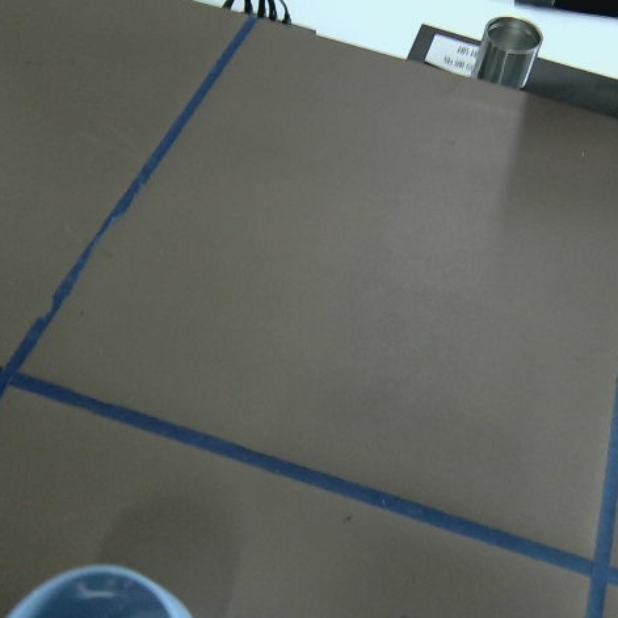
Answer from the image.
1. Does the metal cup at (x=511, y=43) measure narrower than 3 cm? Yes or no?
No.
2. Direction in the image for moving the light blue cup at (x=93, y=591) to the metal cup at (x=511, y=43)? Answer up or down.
Up.
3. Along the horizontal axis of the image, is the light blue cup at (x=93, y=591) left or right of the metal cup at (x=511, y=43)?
Left.
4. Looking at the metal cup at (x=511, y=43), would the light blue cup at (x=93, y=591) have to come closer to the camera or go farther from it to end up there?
Farther.
